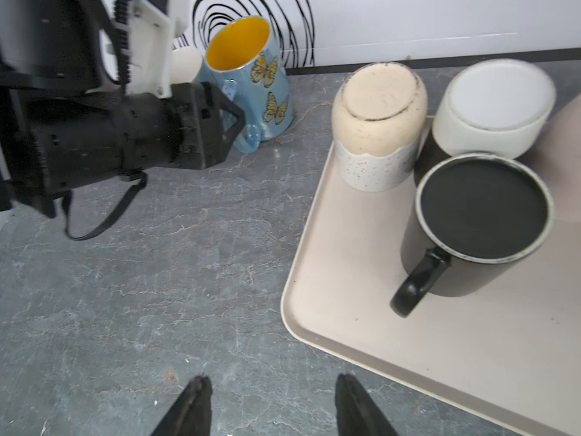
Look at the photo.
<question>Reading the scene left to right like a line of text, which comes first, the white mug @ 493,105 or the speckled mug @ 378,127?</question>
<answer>the speckled mug</answer>
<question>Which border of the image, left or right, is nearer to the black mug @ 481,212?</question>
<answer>right</answer>
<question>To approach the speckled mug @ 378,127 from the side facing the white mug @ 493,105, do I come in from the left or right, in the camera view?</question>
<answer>right</answer>
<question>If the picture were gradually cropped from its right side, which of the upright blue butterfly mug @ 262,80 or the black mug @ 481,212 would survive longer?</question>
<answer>the upright blue butterfly mug</answer>
